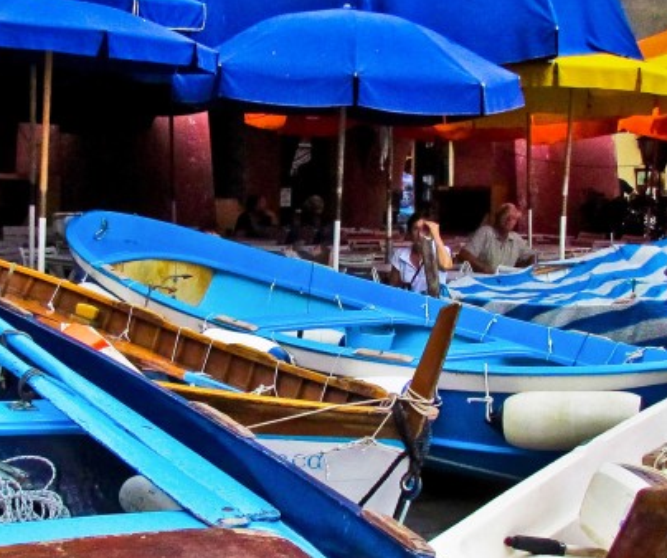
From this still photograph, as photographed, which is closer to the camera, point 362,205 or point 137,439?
point 137,439

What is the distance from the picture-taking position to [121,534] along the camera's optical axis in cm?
345

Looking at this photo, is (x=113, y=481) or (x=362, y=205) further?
(x=362, y=205)

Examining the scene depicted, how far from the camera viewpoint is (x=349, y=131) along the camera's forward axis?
14700 mm

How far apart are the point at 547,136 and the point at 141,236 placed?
22.8ft

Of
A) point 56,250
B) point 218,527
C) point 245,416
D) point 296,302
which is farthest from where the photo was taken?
point 56,250

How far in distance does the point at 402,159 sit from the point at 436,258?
589 centimetres

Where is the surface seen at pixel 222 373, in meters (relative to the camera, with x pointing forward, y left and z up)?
(6.47, 0.55, -0.47)

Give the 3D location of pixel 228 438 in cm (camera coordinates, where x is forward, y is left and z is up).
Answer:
(396, 32, -48)

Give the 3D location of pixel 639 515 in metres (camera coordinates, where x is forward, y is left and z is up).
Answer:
(2.03, -0.48, -0.37)

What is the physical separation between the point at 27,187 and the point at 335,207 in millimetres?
3926

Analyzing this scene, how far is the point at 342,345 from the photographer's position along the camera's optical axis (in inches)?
296

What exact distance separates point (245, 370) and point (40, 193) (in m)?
2.83

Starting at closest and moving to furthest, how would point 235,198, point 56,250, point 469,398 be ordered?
point 469,398
point 56,250
point 235,198

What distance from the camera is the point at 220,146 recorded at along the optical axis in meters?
14.6

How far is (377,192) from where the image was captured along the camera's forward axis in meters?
14.7

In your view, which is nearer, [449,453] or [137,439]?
[137,439]

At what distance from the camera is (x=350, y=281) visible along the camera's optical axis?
8.62 meters

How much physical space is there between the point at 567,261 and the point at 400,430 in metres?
6.43

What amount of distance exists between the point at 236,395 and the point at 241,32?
5019mm

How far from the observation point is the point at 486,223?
11.7 m

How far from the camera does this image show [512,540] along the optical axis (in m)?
3.97

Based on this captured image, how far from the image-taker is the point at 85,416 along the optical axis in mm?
4136
